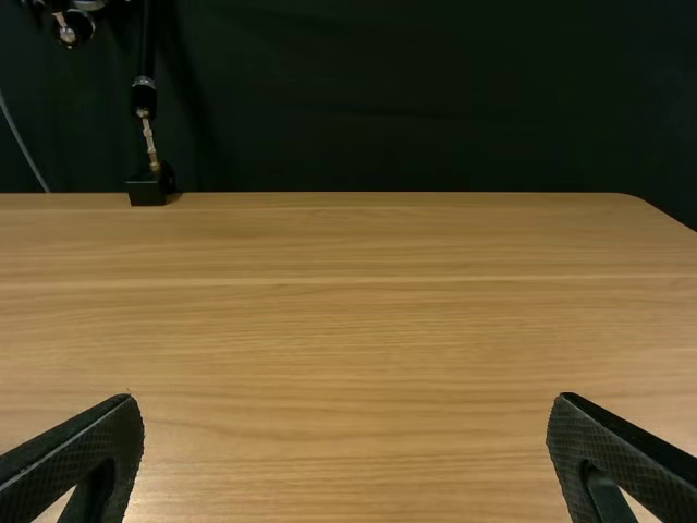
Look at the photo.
nearest to cam (the point at [632, 336]|the point at [661, 449]) - the point at [661, 449]
front-most of the point at [337, 462], the point at [76, 301] - the point at [337, 462]
the point at [661, 449]–the point at [337, 462] distance - 214 mm
sensor-to-point at [355, 256] distance - 462 mm
estimated depth of the point at [677, 122] - 658 mm
the point at [538, 120] depth (from camera) - 660 mm
d(the point at [632, 336], the point at [677, 122]) - 504 mm
straight-line distance the point at [355, 256] to the point at [538, 120] - 416 mm
